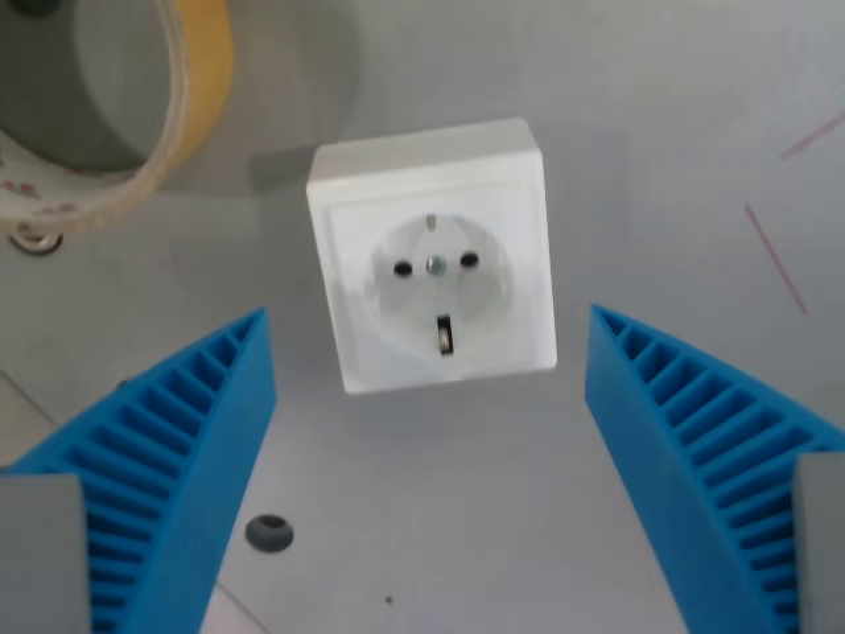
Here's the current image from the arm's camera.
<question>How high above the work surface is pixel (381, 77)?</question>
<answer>0.0 cm.</answer>
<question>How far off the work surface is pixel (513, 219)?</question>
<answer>4.9 cm.</answer>
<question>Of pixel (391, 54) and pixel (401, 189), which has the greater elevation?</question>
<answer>Pixel (401, 189).</answer>
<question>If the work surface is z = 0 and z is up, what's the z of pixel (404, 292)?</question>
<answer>3.3 cm.</answer>
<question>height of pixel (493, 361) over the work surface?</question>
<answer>4.8 cm.</answer>
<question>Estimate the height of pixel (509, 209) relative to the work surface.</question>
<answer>4.9 cm.</answer>
